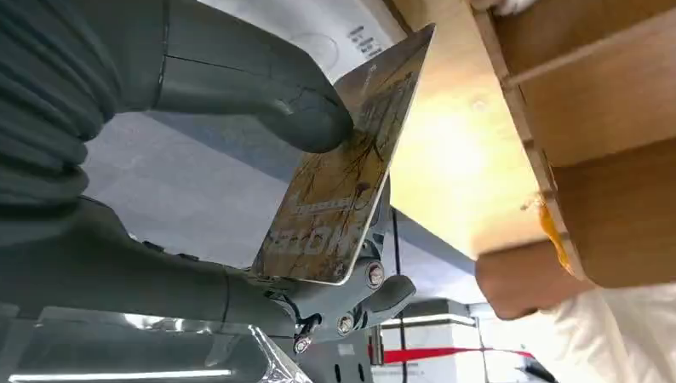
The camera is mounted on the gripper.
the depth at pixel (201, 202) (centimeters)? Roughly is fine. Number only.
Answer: 220
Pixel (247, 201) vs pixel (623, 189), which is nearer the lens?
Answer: pixel (623, 189)
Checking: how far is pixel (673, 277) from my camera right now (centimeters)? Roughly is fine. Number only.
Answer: 15
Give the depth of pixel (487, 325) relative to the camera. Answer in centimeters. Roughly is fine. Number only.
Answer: 518
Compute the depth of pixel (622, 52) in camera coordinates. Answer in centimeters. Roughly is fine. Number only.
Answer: 14
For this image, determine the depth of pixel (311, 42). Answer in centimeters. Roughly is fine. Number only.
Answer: 17
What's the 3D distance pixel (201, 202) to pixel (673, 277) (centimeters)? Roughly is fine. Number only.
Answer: 226
